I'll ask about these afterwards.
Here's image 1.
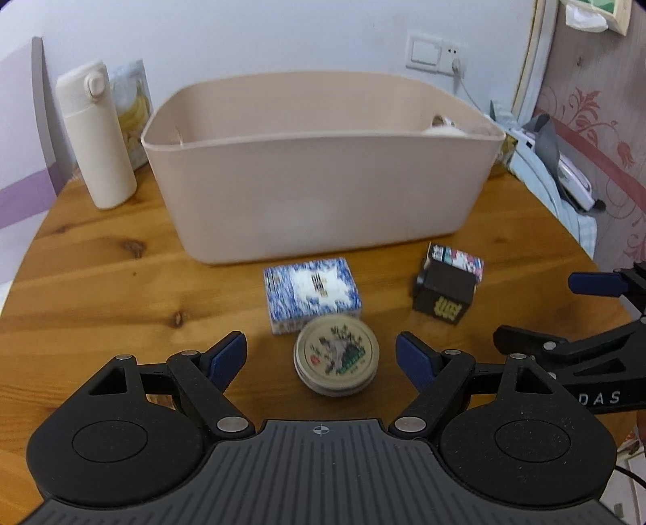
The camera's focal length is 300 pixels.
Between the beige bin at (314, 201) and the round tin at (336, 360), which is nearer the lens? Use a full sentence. Of the round tin at (336, 360) and the beige bin at (314, 201), nearest the camera position is the round tin.
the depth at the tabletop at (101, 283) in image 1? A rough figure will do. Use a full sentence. Seen from the camera, the tabletop at (101, 283) in image 1 lies at a depth of 23 cm.
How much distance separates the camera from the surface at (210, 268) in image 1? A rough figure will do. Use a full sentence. The picture puts the surface at (210, 268) in image 1 at a depth of 25 cm.
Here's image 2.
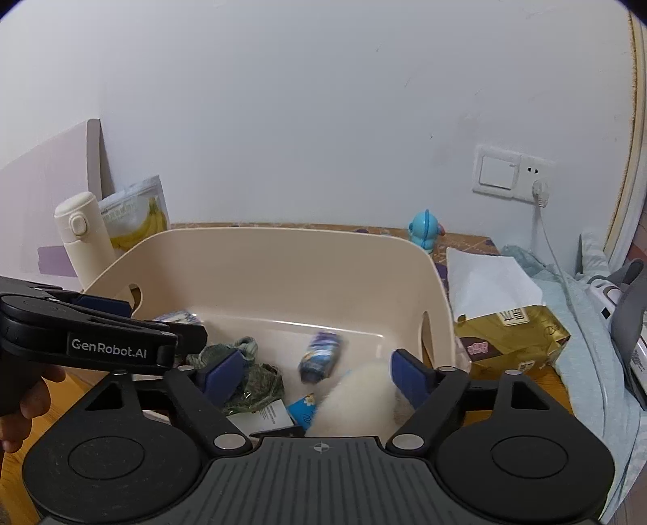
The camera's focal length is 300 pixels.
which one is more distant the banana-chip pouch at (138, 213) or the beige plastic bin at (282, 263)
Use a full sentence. Between the banana-chip pouch at (138, 213) and the beige plastic bin at (282, 263), the more distant from the lens is the banana-chip pouch.
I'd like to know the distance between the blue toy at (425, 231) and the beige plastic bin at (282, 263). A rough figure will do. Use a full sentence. The direct distance between the blue toy at (425, 231) and the beige plastic bin at (282, 263) works out to 25 cm.
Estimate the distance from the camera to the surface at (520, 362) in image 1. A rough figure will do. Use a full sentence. The estimated depth of the surface at (520, 362) in image 1 from the camera is 8 cm.
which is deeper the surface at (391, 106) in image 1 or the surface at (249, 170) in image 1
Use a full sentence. For the surface at (391, 106) in image 1 versus the surface at (249, 170) in image 1, the deeper object is the surface at (391, 106) in image 1.
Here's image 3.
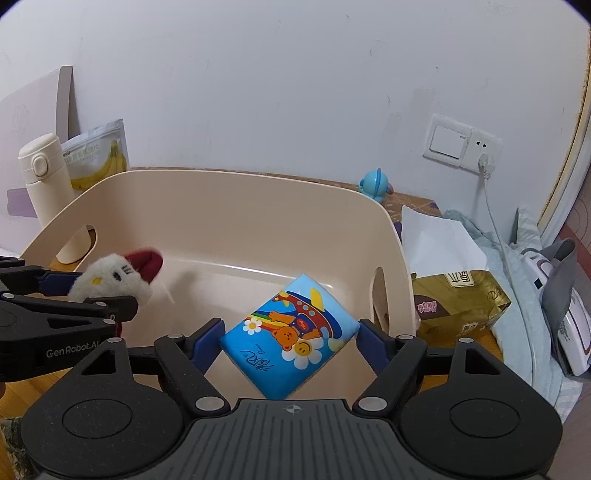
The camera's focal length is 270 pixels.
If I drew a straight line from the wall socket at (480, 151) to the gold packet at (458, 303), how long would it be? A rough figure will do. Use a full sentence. The real-world distance between the wall socket at (480, 151) and the gold packet at (458, 303) is approximately 40 cm.
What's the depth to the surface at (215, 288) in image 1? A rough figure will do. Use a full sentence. The distance from the camera to the surface at (215, 288) in image 1 is 23 cm.
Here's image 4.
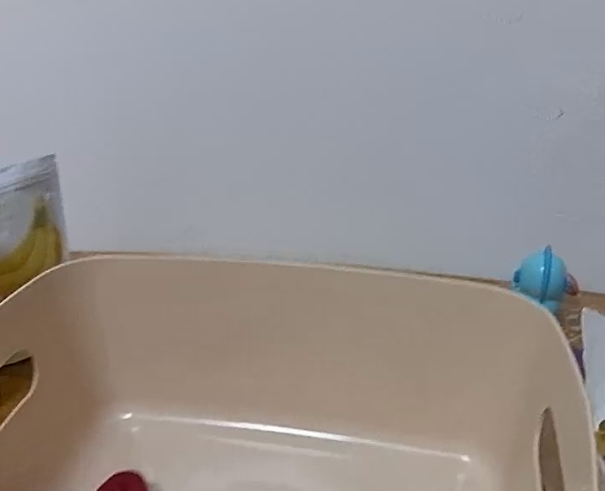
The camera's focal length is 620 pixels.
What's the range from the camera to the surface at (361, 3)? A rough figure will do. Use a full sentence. The estimated depth of the surface at (361, 3) from the camera is 55 cm.
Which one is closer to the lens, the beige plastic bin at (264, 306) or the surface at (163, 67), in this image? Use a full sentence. Between the beige plastic bin at (264, 306) and the surface at (163, 67), the one that comes first in depth is the beige plastic bin at (264, 306).
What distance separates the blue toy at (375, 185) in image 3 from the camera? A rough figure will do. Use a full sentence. The camera is separated from the blue toy at (375, 185) in image 3 by 42 cm.
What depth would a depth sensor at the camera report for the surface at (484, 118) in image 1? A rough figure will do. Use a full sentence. The depth of the surface at (484, 118) in image 1 is 24 cm.
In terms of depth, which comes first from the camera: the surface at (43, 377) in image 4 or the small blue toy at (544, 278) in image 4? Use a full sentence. Between the surface at (43, 377) in image 4 and the small blue toy at (544, 278) in image 4, the one more in the foreground is the surface at (43, 377) in image 4.
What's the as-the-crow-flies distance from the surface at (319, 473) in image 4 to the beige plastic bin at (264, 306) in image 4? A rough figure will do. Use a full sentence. From the surface at (319, 473) in image 4 to the beige plastic bin at (264, 306) in image 4 it is 11 cm.
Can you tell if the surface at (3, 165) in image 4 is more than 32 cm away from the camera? yes
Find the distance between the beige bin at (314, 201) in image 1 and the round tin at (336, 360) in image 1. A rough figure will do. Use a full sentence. Measured point to point, the beige bin at (314, 201) in image 1 and the round tin at (336, 360) in image 1 are 11 cm apart.
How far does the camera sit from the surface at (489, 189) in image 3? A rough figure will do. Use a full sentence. The distance from the camera to the surface at (489, 189) in image 3 is 48 cm.
